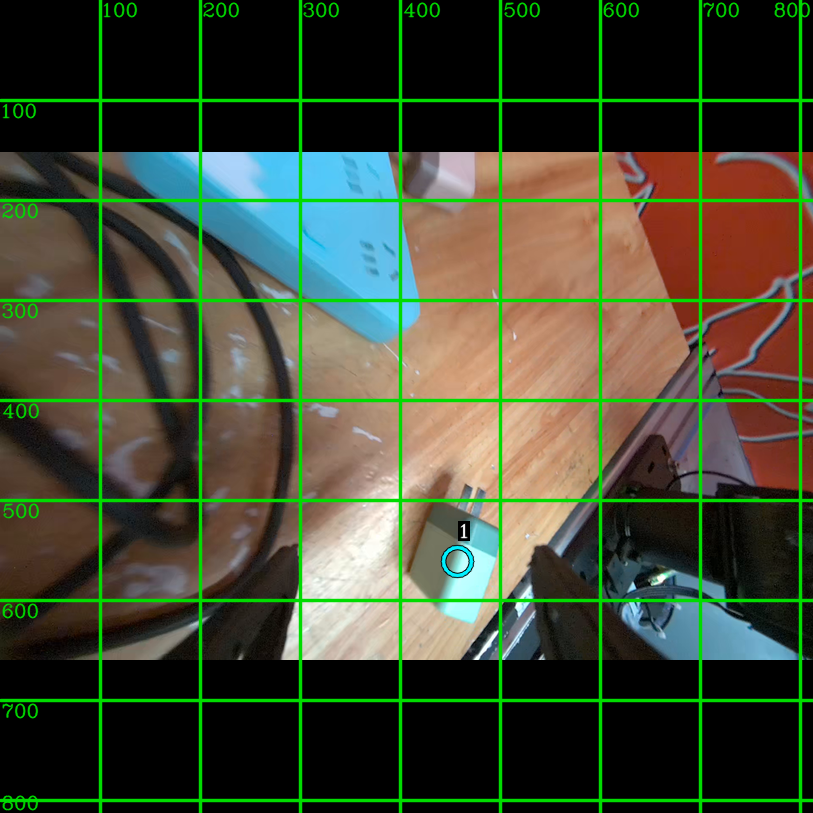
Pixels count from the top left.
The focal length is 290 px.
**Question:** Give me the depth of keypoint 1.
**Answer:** about 14.6cm

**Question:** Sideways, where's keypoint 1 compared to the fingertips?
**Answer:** 2.4cm to the right

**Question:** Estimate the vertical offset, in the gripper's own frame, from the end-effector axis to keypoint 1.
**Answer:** 4.7cm down

